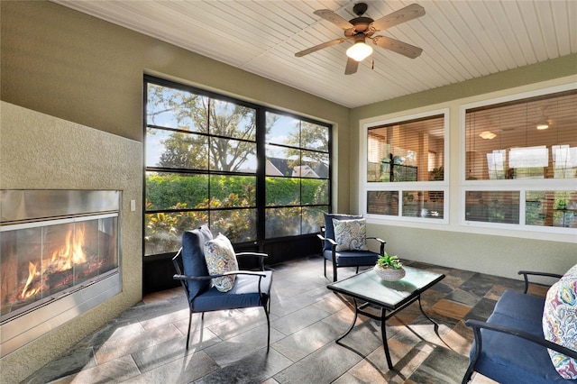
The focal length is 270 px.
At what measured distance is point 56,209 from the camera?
215cm

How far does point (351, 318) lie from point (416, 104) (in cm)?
403

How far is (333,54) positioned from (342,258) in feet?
8.85

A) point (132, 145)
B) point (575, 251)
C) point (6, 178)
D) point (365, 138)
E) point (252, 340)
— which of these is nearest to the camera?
point (6, 178)

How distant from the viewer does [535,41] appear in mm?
3230

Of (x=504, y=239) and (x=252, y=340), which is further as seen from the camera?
(x=504, y=239)

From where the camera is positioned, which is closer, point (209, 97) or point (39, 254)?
point (39, 254)

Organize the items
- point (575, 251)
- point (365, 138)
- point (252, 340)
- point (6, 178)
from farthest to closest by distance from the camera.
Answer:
point (365, 138)
point (575, 251)
point (252, 340)
point (6, 178)

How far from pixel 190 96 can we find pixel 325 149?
2.90 m

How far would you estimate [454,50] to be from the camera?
3469mm

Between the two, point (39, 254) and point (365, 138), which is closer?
point (39, 254)

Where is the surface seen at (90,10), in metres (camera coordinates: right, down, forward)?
(-1.97, -1.81, 2.69)

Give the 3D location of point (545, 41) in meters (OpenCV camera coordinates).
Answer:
(3.08, -1.80, 3.23)

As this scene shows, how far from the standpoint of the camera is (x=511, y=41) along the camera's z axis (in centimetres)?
323

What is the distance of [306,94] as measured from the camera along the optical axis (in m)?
5.04

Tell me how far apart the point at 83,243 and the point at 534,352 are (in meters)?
3.38

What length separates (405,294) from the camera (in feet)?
7.45

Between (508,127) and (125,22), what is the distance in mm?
5266

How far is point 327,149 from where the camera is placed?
5652mm

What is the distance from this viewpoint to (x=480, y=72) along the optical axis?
4.10m

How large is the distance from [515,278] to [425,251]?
1.25 meters

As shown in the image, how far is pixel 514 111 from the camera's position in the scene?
4.04 meters

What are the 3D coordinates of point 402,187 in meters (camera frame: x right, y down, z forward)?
(2.18, -0.08, 5.16)
